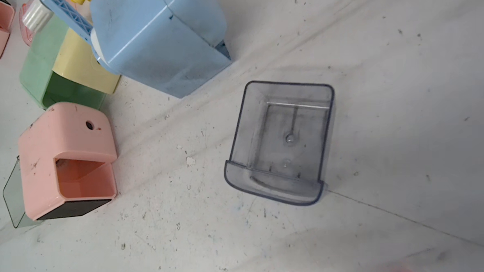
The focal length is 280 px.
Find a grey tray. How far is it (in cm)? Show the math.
Pixel: (283, 142)
Edges: (234, 135), (326, 146)
Apparent size = √((326 − 234)² + (146 − 135)²) = 93 px
True size ≈ 6.0 cm
Depth = focal length × true size / apparent size = 280 × 6.0 / 93 = 18.1 cm
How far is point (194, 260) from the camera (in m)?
0.20
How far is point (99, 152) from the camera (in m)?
0.23
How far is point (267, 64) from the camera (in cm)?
19.1
